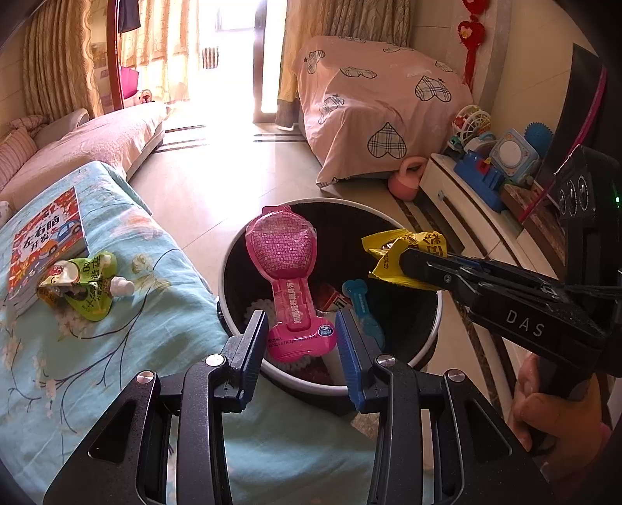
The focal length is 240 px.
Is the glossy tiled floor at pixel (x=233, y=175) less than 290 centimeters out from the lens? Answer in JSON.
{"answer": true}
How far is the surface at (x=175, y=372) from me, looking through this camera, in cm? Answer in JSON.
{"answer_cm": 15.2}
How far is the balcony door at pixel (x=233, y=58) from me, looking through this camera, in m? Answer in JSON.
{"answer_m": 2.231}
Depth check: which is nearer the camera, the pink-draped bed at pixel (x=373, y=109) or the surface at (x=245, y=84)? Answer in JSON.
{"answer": "pink-draped bed at pixel (x=373, y=109)"}
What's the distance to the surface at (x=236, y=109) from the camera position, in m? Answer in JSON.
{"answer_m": 2.222}
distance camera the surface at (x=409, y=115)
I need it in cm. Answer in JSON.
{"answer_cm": 89.8}
